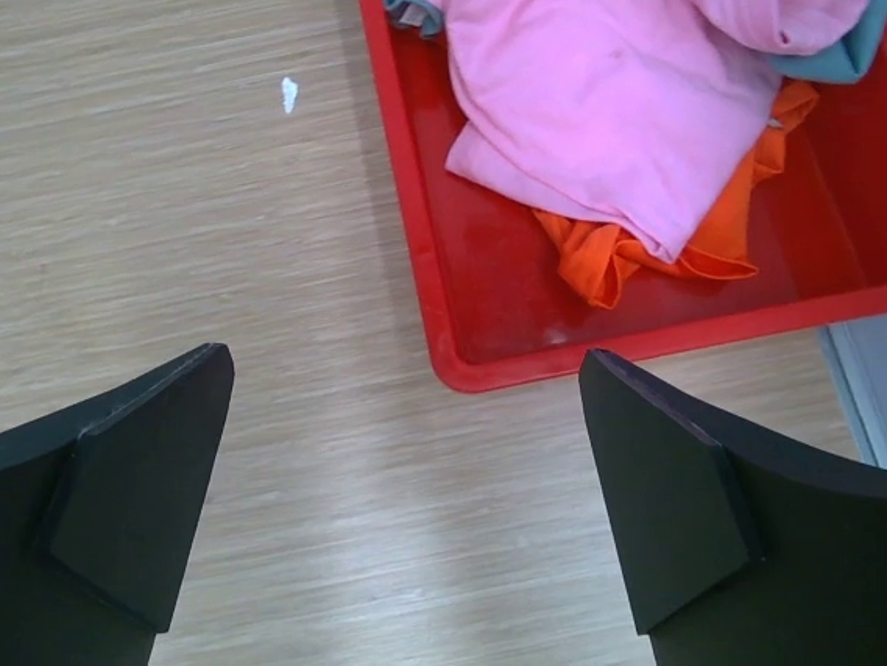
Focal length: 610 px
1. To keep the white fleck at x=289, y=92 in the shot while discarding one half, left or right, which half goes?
right
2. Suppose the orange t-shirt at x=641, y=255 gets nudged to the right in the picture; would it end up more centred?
no
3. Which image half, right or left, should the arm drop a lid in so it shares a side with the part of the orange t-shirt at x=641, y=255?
right
